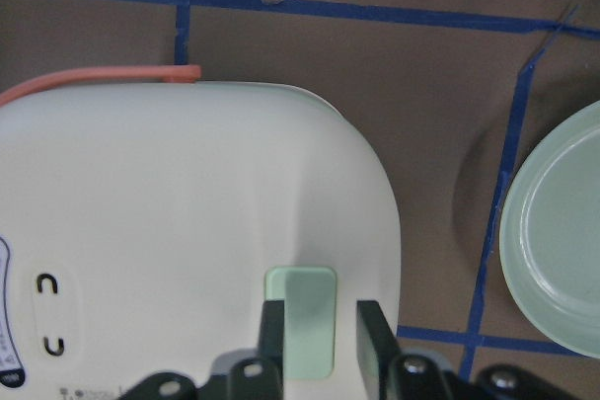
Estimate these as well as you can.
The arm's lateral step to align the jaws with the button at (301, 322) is 7 mm left.
